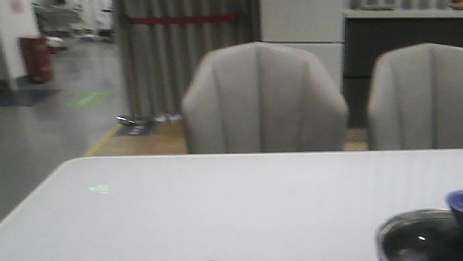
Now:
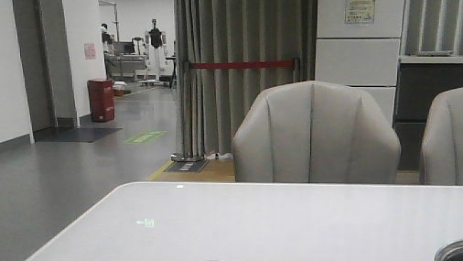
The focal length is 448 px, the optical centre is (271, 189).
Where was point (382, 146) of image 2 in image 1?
[330, 110]
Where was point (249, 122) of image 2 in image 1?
[196, 87]
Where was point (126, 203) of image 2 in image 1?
[76, 183]
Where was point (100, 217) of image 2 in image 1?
[50, 200]
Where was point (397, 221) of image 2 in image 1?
[345, 189]
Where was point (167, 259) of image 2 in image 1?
[125, 242]
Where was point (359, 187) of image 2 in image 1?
[309, 155]
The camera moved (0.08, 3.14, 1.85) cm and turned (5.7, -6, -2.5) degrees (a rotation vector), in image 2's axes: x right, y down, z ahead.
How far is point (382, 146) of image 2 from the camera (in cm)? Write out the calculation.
Same point in image 1: (330, 110)
Lens distortion: small
With the camera's turn undone = (330, 110) rotated by (-5.7, 6, 2.5) degrees = (380, 158)
Parallax in y = 158 − 146 = 12 px
Pixels from centre = 158 − 189 = -31 px
Depth = (focal length × move down − pixels from centre × move ahead) / parallax = (448 × 3.14 − (-31) × 1.85) / 12 = (1406.72 − (-57.35)) / 12 = 1464.07 / 12 = 122.0 cm
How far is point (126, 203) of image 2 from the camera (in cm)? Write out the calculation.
Same point in image 1: (76, 183)
Lens distortion: small
With the camera's turn undone = (76, 183) rotated by (-5.7, 6, 2.5) degrees = (129, 220)
Parallax in y = 220 − 203 = 17 px
Pixels from centre = 220 − 189 = 31 px
Depth = (focal length × move down − pixels from centre × move ahead) / parallax = (448 × 3.14 − 31 × 1.85) / 17 = (1406.72 − 57.35) / 17 = 1349.37 / 17 = 79.4 cm
